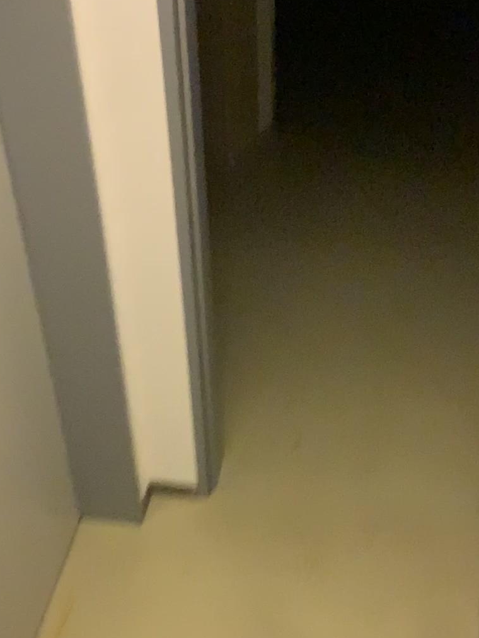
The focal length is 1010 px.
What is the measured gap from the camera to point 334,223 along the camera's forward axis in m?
4.49

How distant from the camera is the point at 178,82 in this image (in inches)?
96.6

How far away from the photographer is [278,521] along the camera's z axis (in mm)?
3168

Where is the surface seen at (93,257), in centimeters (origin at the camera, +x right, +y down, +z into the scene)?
(-36, -15, 254)

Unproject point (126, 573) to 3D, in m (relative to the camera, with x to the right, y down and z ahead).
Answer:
(-0.34, 0.77, 3.02)

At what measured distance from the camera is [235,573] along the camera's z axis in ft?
9.87

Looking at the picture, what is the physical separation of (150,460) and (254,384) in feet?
2.22

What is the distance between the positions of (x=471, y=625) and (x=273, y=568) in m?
0.61

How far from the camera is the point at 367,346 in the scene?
12.5 ft

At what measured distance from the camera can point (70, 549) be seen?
3.09 metres

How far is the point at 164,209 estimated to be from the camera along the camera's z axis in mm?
2619

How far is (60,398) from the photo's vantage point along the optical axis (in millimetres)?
2870

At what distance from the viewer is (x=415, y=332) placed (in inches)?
152

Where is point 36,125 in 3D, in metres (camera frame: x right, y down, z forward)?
(-0.46, -0.44, 2.32)
